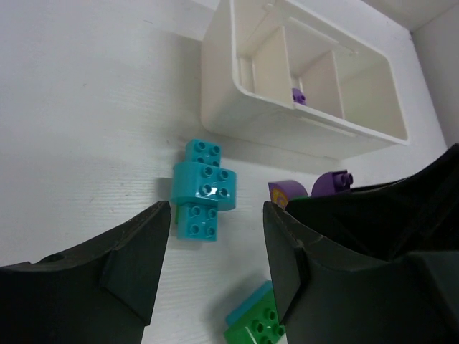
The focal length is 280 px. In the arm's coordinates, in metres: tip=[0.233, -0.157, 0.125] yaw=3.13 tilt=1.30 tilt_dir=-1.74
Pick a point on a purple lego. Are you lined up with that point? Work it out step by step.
Purple lego: pixel (332, 183)
Spot straight below the gripper: (156, 238)
Error right in the image ≈ 0.090 m
Error up in the image ≈ 0.027 m
Image right, in the arm's axes = (cos(yaw), sin(yaw)) = (cos(3.13), sin(3.13)) = (-1.000, 0.012)
Image up, in the arm's axes = (-sin(yaw), cos(yaw)) = (-0.012, -1.000)
Move = error right * image right + error up * image up = 0.090 * (-1.000, 0.012) + 0.027 * (-0.012, -1.000) = (-0.090, -0.026) m
New position = tip + move = (0.233, -0.157) + (-0.090, -0.026) = (0.143, -0.183) m
Distance to move = sqrt((-0.090)^2 + (-0.026)^2) = 0.094 m
Lined up (within 0.02 m)? 0.094 >= 0.02, so no
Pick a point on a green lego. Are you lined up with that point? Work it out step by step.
Green lego: pixel (257, 327)
Spot straight below the gripper: (156, 238)
Error right in the image ≈ 0.084 m
Error up in the image ≈ -0.075 m
Image right, in the arm's axes = (cos(yaw), sin(yaw)) = (cos(3.13), sin(3.13)) = (-1.000, 0.012)
Image up, in the arm's axes = (-sin(yaw), cos(yaw)) = (-0.012, -1.000)
Move = error right * image right + error up * image up = 0.084 * (-1.000, 0.012) + (-0.075) * (-0.012, -1.000) = (-0.083, 0.076) m
New position = tip + move = (0.233, -0.157) + (-0.083, 0.076) = (0.150, -0.081) m
Distance to move = sqrt((-0.083)^2 + 0.076^2) = 0.113 m
Lined up (within 0.02 m)? 0.113 >= 0.02, so no
